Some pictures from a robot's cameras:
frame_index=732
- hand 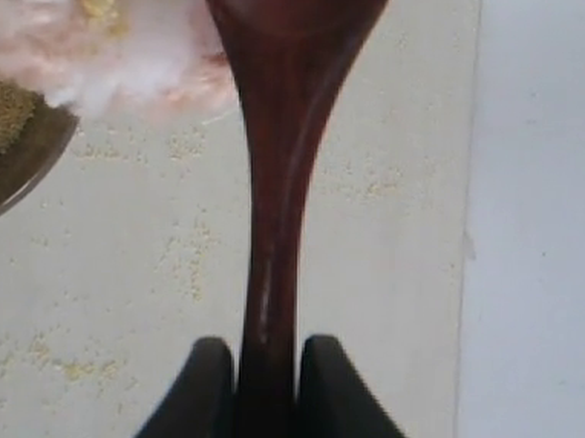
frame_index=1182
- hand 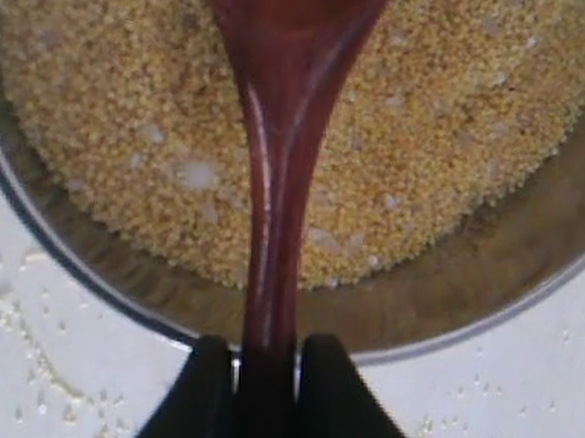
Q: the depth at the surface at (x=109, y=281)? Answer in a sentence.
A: In camera coordinates, the surface at (x=109, y=281) has a depth of 12.3 centimetres.
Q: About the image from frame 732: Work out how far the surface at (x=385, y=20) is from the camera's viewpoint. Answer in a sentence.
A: The distance between the lens and the surface at (x=385, y=20) is 48.5 centimetres.
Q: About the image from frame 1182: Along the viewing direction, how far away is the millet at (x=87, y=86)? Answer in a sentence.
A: Along the camera's viewing axis, the millet at (x=87, y=86) is 12.2 centimetres out.
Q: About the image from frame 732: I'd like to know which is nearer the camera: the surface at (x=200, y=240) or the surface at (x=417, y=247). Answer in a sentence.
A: For the surface at (x=200, y=240) versus the surface at (x=417, y=247), closer to the camera is the surface at (x=200, y=240).
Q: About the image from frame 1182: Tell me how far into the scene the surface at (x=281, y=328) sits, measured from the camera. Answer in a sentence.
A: The depth of the surface at (x=281, y=328) is 10.7 centimetres.
